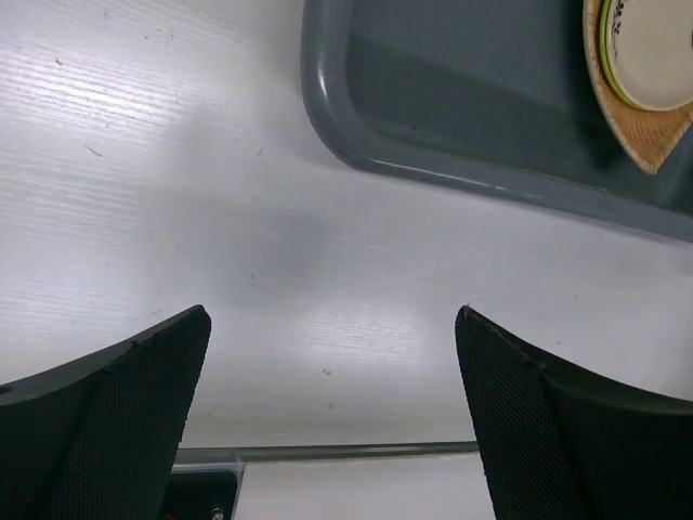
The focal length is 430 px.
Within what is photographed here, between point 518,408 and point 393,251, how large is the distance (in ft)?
0.988

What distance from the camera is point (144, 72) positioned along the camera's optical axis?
288 mm

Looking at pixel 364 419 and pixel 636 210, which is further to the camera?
pixel 364 419

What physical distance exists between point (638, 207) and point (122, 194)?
357 mm

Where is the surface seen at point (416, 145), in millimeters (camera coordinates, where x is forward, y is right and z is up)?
(214, 35, 59)

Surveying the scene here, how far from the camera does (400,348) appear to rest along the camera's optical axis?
1.395ft

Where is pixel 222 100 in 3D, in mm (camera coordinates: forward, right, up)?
(309, -90, 119)

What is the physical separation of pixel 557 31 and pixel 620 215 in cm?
20.4

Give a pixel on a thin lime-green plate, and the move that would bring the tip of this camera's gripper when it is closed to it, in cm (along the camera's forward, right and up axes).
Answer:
(602, 54), offset (21.6, 22.9, 19.8)

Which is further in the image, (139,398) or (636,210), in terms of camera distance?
(636,210)

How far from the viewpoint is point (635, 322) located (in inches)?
21.21

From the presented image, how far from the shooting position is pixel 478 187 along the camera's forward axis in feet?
0.761

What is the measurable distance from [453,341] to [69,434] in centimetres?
40.8

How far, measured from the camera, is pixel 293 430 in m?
0.411

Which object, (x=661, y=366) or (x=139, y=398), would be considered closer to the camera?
(x=139, y=398)

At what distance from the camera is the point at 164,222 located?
319 mm

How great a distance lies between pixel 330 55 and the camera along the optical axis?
7.32 inches

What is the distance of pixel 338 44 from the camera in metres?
0.186
